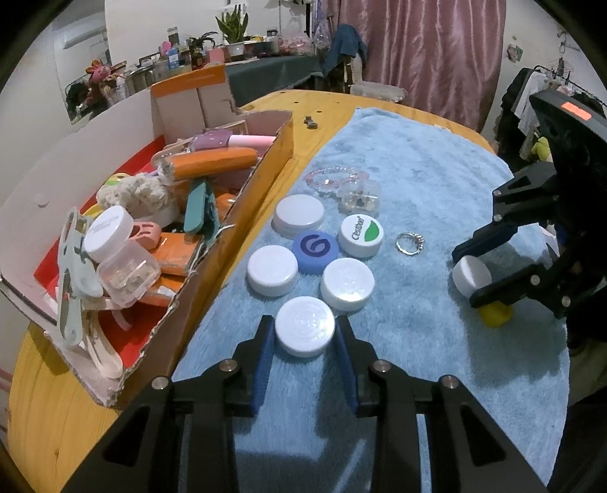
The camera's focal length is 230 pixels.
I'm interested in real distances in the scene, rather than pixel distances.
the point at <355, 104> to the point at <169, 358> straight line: 51.5 centimeters
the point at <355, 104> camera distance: 39.5 centimeters
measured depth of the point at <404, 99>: 178.8 centimeters
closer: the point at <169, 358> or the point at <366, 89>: the point at <169, 358>
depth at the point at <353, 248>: 15.1 centimeters
